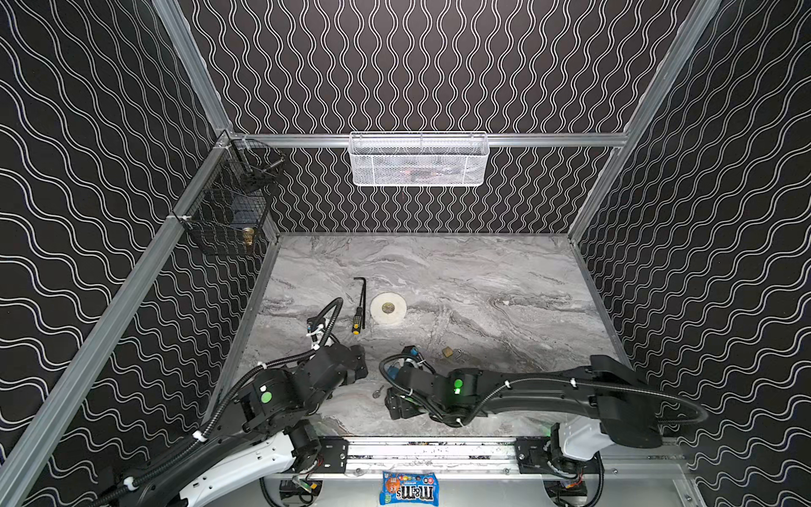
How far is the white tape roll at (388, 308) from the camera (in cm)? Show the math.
True size ≈ 11.4 cm
Edge pixels: (376, 296), (400, 320)
Size in the image = √((400 − 376)² + (320 − 296)²) = 34 px
Focal length ≈ 320 px
Depth = focal length × true size / size in the image = 320 × 11.4 / 34 = 107.3 cm
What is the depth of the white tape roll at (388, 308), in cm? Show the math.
True size ≈ 10.9 cm
Edge pixels: (377, 319), (400, 296)
Size in the image = √((400 − 377)² + (319 − 296)²) = 33 px
Depth = focal length × true size / size in the image = 320 × 10.9 / 33 = 105.7 cm
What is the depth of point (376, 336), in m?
0.96
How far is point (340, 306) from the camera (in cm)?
53.4
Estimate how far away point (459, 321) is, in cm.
98.7
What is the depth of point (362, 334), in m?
0.96
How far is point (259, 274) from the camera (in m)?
1.16
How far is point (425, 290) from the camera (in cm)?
106.3
